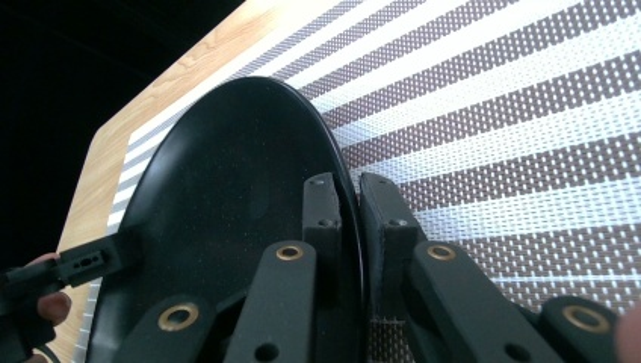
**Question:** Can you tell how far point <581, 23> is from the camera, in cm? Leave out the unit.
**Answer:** 10.0

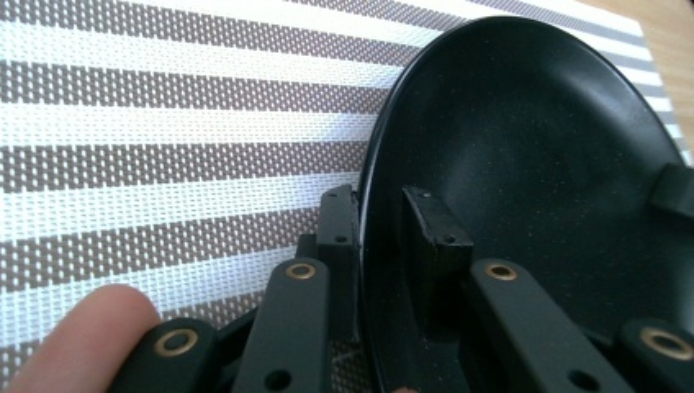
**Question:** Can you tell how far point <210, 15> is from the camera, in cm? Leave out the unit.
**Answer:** 11.7

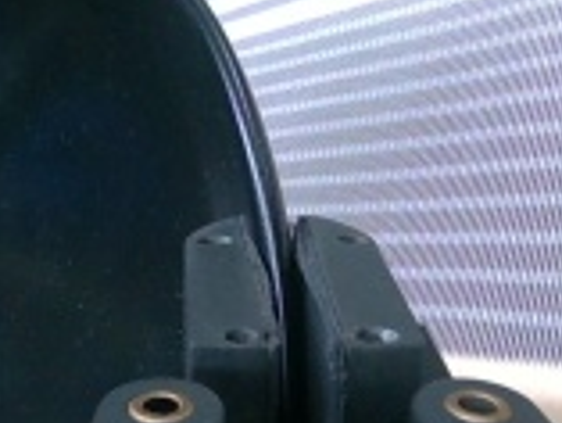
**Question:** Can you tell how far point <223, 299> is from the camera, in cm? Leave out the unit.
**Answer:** 8.8

